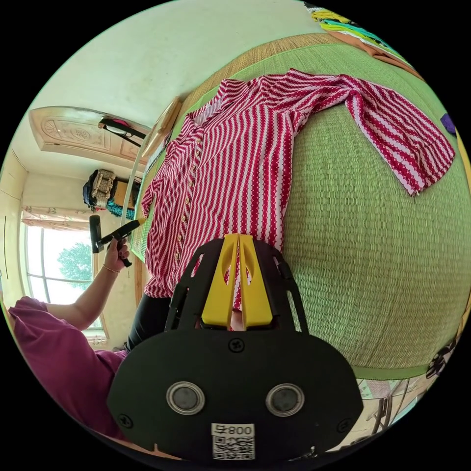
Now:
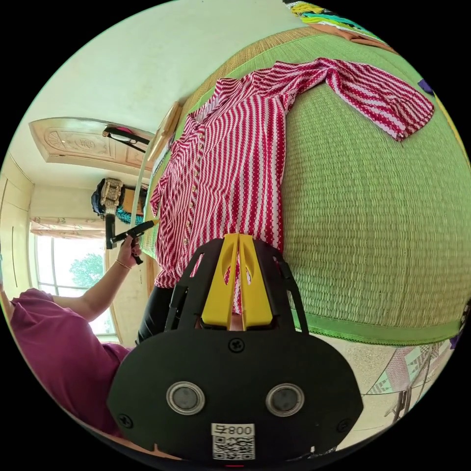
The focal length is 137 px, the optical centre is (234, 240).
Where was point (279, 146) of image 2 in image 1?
[285, 179]
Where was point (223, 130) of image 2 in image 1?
[223, 140]
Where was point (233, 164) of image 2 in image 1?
[231, 184]
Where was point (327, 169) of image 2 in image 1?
[332, 217]
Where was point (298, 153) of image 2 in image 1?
[304, 191]
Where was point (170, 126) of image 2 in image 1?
[167, 123]
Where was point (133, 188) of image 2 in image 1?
[126, 181]
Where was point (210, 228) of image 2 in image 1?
hidden
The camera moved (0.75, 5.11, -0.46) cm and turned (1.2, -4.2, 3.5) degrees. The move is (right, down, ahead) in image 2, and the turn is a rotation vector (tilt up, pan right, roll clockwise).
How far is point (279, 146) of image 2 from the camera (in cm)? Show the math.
Match in image 1: (285, 179)
Lens distortion: too large to triangulate
Depth ≈ 15.2 cm
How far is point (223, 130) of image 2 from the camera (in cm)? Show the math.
Match in image 1: (223, 140)
Lens distortion: too large to triangulate
Depth ≈ 25.5 cm
